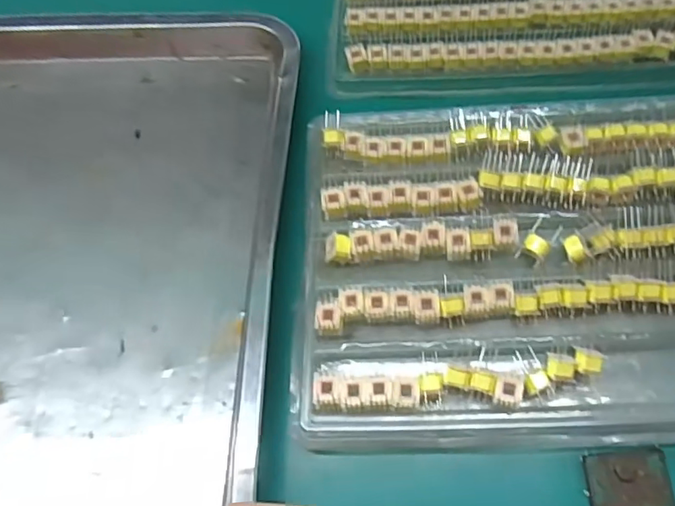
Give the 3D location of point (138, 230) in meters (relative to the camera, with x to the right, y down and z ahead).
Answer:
(-0.126, -0.014, 0.365)

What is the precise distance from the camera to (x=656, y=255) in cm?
27.7

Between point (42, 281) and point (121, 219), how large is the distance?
5.9 centimetres

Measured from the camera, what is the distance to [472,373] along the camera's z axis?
26.4cm

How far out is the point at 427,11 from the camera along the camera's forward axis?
0.383 meters

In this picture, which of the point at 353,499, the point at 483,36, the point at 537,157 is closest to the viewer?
the point at 353,499

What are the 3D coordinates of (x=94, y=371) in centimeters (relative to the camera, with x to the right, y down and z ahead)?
(-13.7, 6.8, 32.5)

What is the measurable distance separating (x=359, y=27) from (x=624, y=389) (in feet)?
1.006

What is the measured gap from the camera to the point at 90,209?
0.378 meters

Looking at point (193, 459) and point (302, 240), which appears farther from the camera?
point (302, 240)

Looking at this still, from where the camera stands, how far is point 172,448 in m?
0.293

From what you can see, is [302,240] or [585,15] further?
[585,15]

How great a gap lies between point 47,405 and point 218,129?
0.203 meters

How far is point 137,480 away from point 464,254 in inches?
8.32

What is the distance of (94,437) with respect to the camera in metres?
0.307

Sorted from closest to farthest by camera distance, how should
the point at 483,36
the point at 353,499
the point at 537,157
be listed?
the point at 353,499 → the point at 537,157 → the point at 483,36

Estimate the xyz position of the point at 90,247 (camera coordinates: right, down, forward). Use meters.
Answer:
(-0.155, -0.003, 0.365)

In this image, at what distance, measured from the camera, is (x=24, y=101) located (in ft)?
1.385

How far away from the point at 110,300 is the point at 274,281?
113 millimetres

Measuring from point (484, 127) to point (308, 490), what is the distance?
0.776 feet

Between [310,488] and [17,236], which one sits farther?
[17,236]

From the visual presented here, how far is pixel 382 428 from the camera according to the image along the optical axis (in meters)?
0.270

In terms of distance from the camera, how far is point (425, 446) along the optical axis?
26.5cm
